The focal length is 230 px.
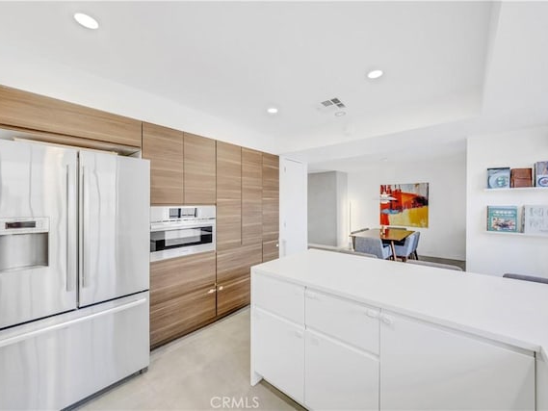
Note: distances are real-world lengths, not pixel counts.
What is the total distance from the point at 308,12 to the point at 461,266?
594cm

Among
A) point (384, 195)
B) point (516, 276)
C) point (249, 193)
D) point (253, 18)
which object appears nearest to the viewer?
point (253, 18)

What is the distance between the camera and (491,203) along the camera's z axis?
8.60 ft

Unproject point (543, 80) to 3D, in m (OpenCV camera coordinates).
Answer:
(1.80, -0.84, 1.48)

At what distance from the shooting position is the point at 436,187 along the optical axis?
5.57 meters

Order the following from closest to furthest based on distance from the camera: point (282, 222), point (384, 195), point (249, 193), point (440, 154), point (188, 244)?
point (188, 244) < point (249, 193) < point (282, 222) < point (440, 154) < point (384, 195)

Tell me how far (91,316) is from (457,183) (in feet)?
22.6

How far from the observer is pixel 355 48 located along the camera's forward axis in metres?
1.61

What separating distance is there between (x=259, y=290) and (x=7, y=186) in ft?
5.65

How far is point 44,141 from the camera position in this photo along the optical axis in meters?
1.91

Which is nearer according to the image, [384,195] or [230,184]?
[230,184]

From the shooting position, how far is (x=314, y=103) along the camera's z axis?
2.51m

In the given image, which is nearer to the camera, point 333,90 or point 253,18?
point 253,18

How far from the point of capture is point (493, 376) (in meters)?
0.92

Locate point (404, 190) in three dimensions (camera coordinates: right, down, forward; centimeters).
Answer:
(354, -42, 604)

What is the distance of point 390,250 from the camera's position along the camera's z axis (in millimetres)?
4530

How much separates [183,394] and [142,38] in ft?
8.56

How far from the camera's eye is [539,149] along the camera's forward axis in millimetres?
2353

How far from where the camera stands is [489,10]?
1.24m

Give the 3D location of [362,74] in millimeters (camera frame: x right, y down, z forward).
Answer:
(764, -1123, 1934)

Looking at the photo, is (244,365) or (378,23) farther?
(244,365)

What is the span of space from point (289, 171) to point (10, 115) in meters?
3.21

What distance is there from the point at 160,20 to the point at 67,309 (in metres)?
2.00
